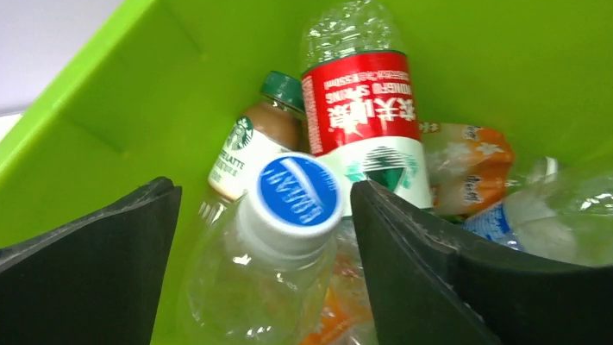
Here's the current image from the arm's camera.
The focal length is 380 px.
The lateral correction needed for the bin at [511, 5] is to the right.
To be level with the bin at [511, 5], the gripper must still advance 91 mm.
